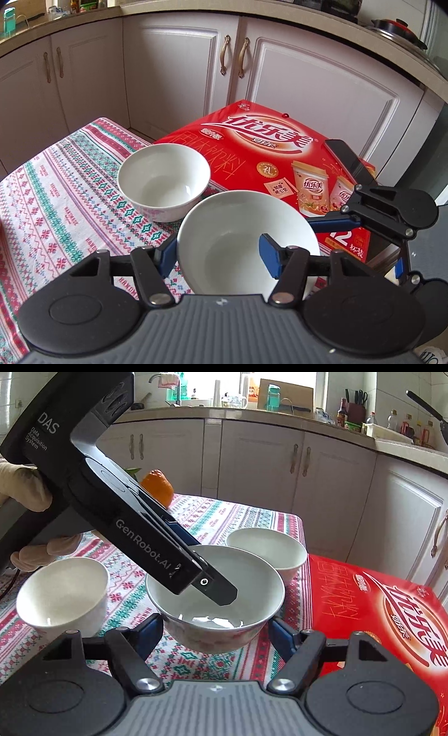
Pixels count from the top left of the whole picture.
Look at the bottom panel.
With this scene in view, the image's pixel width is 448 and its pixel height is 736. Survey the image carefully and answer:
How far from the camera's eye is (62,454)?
86 millimetres

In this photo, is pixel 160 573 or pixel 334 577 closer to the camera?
pixel 160 573

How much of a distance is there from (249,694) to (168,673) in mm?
166

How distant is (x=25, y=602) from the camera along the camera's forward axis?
170mm

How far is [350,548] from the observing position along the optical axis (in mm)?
1122

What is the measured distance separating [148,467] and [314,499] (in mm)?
873

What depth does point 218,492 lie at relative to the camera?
3.735ft

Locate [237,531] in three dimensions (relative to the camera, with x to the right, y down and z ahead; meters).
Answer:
(0.020, -0.032, 0.331)

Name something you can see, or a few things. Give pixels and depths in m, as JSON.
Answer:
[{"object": "orange", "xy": [158, 488], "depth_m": 0.471}, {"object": "worktop", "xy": [126, 588], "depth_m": 0.282}]

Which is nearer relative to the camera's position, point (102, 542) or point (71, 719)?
point (71, 719)

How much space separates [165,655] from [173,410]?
109.1 centimetres

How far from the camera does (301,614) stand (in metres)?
0.266

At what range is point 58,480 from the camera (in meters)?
0.089

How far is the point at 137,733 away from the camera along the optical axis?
0.109ft

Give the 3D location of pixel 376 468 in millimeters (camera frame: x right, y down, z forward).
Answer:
(725, -417, 862)

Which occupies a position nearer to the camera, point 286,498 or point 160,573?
point 160,573

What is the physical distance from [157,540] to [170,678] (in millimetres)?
144

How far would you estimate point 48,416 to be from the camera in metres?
0.075
